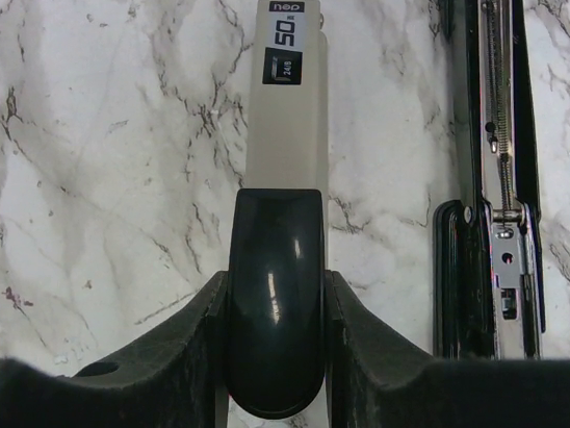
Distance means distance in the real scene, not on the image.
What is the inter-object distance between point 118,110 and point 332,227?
0.357 ft

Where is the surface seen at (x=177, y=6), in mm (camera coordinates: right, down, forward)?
(-49, -95, 209)

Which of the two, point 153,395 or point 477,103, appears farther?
point 477,103

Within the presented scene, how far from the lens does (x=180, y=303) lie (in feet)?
0.622

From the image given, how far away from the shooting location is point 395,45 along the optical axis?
0.197 meters

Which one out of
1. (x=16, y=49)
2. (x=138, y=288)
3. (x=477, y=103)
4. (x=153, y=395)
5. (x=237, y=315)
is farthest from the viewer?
(x=16, y=49)

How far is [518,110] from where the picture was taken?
0.533 ft

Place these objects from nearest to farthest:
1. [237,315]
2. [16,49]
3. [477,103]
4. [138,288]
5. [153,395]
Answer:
[153,395]
[237,315]
[477,103]
[138,288]
[16,49]

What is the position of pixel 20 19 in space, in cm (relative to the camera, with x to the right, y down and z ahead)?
(-12.4, -9.1, 21.5)

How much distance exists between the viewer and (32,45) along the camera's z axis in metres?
0.213

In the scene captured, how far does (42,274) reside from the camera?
0.646 feet

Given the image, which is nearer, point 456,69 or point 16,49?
point 456,69

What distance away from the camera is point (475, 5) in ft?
0.551

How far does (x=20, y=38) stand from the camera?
8.43 inches

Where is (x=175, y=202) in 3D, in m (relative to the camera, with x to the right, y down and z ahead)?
(-0.047, -0.005, 0.196)

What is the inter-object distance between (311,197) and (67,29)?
15.5cm

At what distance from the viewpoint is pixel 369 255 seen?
18.5 centimetres

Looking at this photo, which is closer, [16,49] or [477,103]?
[477,103]

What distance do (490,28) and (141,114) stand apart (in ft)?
0.483

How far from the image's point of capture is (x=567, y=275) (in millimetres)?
177

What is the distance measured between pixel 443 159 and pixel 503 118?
0.031 metres

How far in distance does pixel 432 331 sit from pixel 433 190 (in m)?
0.058

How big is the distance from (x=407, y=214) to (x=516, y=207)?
0.043 meters
